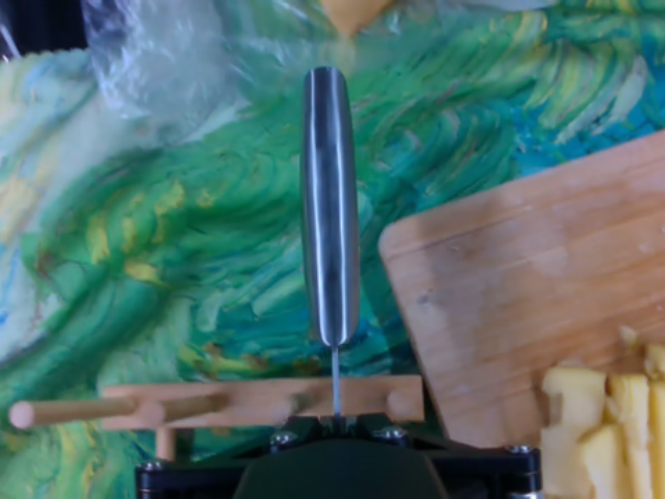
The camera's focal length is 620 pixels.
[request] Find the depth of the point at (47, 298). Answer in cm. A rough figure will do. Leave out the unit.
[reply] 33
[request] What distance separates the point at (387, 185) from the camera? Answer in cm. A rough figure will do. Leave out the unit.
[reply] 32
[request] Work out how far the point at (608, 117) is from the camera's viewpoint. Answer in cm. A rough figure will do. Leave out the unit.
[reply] 32
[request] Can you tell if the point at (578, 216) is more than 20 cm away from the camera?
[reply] yes
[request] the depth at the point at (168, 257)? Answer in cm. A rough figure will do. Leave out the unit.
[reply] 32
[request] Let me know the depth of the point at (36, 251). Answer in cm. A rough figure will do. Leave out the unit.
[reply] 33
